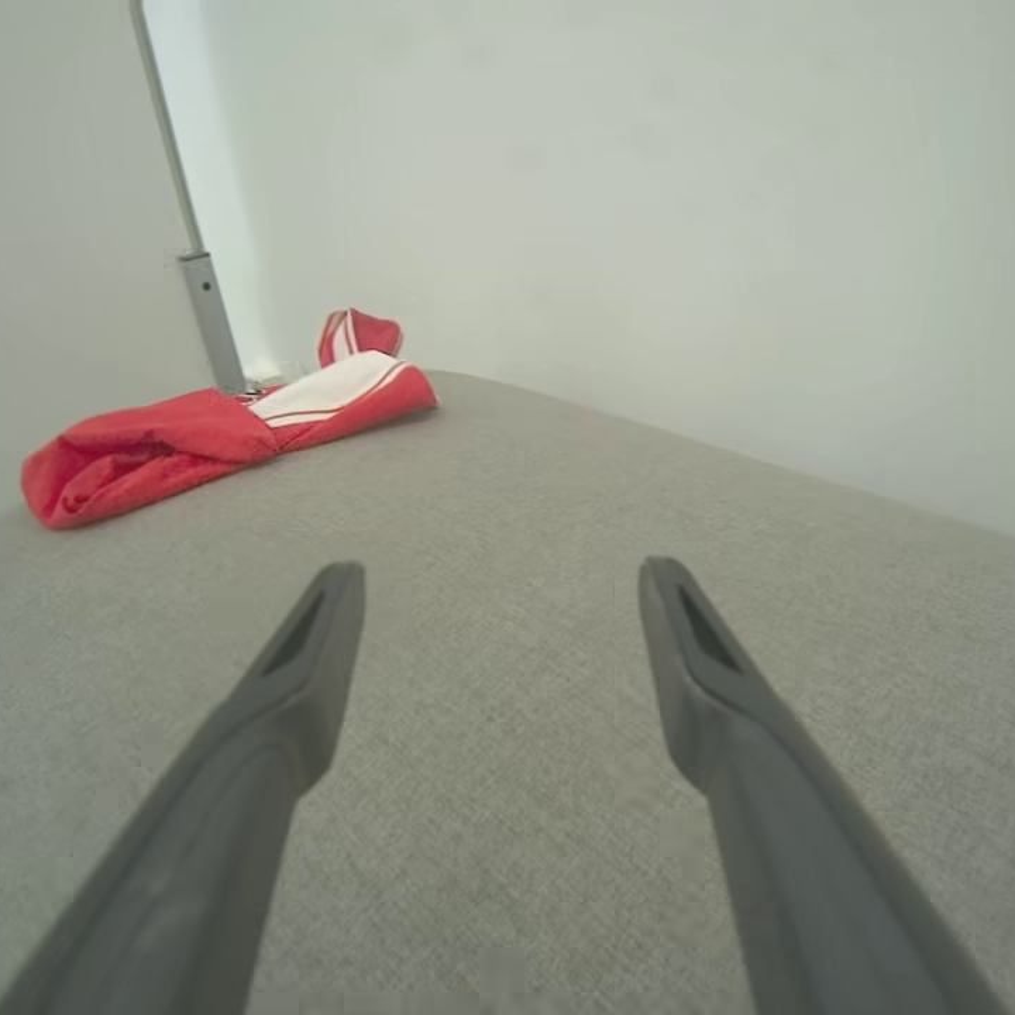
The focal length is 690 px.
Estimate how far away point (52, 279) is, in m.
0.930
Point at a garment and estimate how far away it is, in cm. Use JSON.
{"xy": [213, 432], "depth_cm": 43.4}
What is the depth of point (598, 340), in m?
0.675
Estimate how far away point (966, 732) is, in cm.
22.7
